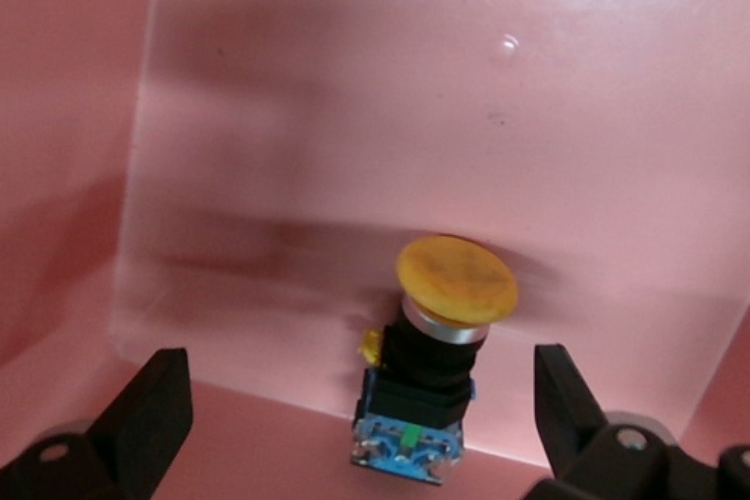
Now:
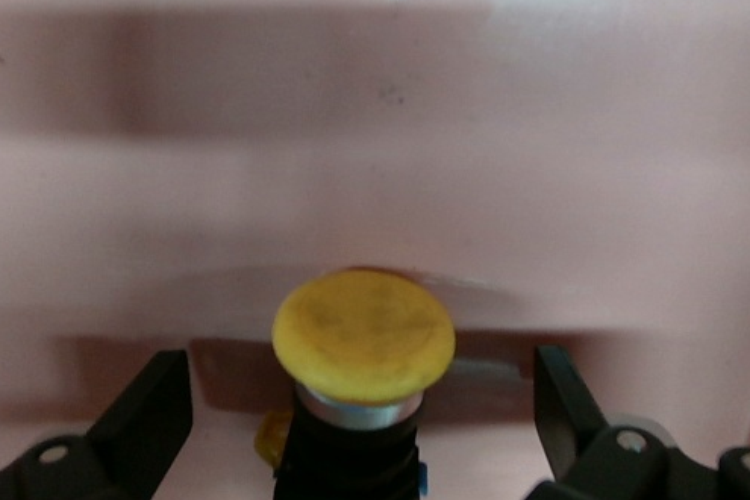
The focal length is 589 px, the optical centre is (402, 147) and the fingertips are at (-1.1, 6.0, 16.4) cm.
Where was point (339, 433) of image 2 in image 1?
[437, 343]
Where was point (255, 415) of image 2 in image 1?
[354, 331]
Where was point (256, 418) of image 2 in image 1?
[355, 334]
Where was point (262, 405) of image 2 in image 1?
[361, 323]
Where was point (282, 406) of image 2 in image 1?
[376, 327]
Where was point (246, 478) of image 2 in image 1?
[339, 378]
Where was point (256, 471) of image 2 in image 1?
[347, 374]
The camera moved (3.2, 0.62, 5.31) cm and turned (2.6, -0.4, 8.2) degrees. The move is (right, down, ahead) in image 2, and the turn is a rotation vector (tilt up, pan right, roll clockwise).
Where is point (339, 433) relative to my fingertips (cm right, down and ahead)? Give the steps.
Same point in image 1: (437, 343)
Lens distortion: small
Corrected for the turn = (437, 343) rotated by (-2.6, 0.4, -8.2) degrees = (472, 366)
Disparity in x = 472 - 339 = 133 px
Pixels from centre = 472 - 402 = 70 px
Depth = (focal length × move right - pixels from centre × move ahead) / disparity = (589 × 3.2 - 70 × 5.31) / 133 = (1884.8 - 371.7) / 133 = 1513.1 / 133 = 11.4 cm
Right of the camera = (x - centre x) × depth / focal length = (339 - 402) × 11.4 / 589 = -1.2 cm
Down from the camera = (y - centre y) × depth / focal length = (433 - 147) × 11.4 / 589 = 5.5 cm
Offset = (right, down, depth) - fingertips = (-1.2, 5.5, 11.4) - (-1.1, 6.0, 16.4) = (-0.1, -0.5, -5.0) cm
Between the fingers? maybe
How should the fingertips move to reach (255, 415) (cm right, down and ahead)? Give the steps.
Same point in image 1: (354, 331)
Lens distortion: small
Corrected for the turn = (354, 331) rotated by (-2.6, 0.4, -8.2) degrees = (386, 365)
Disparity in x = 386 - 255 = 131 px
Pixels from centre = 386 - 402 = -16 px
Depth = (focal length × move right - pixels from centre × move ahead) / disparity = (589 × 3.2 - (-16) × 5.31) / 131 = (1884.8 - (-84.96)) / 131 = 1969.76 / 131 = 15.0 cm
Right of the camera = (x - centre x) × depth / focal length = (255 - 402) × 15.0 / 589 = -3.7 cm
Down from the camera = (y - centre y) × depth / focal length = (415 - 147) × 15.0 / 589 = 6.8 cm
Offset = (right, down, depth) - fingertips = (-3.7, 6.8, 15.0) - (-1.1, 6.0, 16.4) = (-2.6, 0.8, -1.4) cm
Between the fingers? maybe
